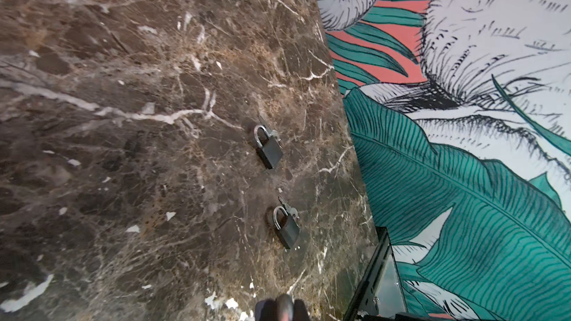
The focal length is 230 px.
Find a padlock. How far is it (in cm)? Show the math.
Pixel: (269, 150)
Endpoints: (257, 125), (276, 165)
Size in pixels = √((276 − 257)² + (165 − 125)²) = 44 px
Actual size ≈ 5.3 cm
Depth = focal length × actual size ÷ size in pixels = 230 × 5.3 ÷ 44 = 27.7 cm
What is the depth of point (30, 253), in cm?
12.9
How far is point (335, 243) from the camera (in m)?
0.408
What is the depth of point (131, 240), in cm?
16.8
